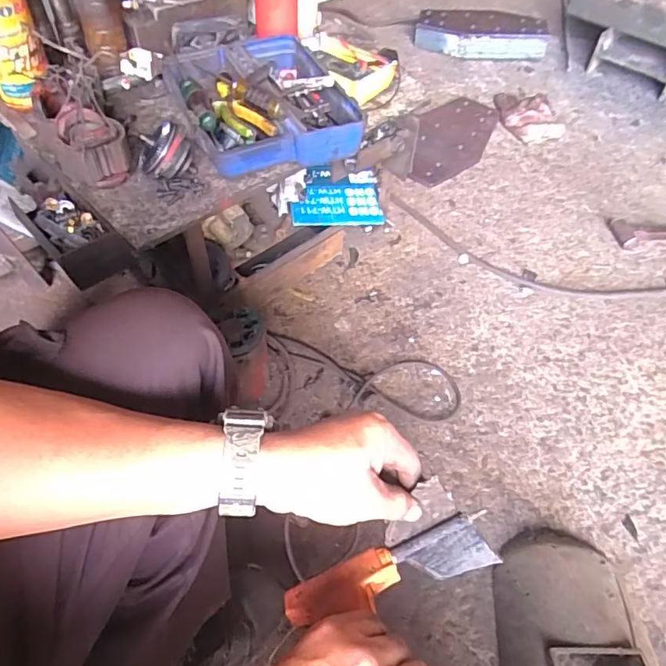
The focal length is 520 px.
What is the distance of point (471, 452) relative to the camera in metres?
0.85

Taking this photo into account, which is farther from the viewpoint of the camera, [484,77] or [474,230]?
[484,77]

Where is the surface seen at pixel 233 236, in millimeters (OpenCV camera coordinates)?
(-172, -167, 899)

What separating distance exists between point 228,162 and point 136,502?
50.3 centimetres

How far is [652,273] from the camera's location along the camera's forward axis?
1.14 metres

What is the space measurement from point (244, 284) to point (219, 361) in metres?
0.52

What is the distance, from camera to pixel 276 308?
1013mm

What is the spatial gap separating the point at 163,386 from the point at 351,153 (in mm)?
546

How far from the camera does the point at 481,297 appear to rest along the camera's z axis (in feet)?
3.48

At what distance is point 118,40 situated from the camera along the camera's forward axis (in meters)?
0.87

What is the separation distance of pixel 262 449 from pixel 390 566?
145mm

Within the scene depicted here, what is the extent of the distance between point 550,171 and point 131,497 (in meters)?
1.33

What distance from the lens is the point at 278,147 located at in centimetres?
72.0

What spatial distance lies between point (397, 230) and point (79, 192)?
2.175 feet

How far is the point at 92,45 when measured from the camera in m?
0.87

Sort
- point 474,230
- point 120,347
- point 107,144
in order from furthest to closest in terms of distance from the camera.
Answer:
point 474,230, point 107,144, point 120,347

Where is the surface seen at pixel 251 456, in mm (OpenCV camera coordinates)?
(-53, 81, 348)

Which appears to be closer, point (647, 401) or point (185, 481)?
point (185, 481)

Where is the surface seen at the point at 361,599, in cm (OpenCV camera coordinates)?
(2.1, 19.6, 39.2)

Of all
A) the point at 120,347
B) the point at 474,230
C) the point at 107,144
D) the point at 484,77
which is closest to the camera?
the point at 120,347

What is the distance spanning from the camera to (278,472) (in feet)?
1.15

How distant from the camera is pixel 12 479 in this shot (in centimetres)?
31.5

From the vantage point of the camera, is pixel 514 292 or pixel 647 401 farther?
pixel 514 292
